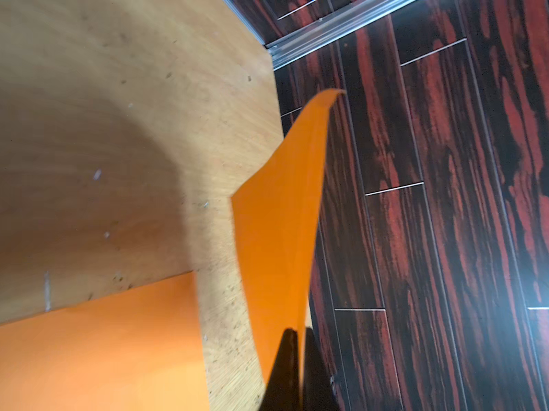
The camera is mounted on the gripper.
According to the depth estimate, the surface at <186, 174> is 27.1 centimeters from the camera.
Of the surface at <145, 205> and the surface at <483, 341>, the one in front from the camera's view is the surface at <145, 205>.
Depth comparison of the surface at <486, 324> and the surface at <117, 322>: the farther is the surface at <486, 324>.
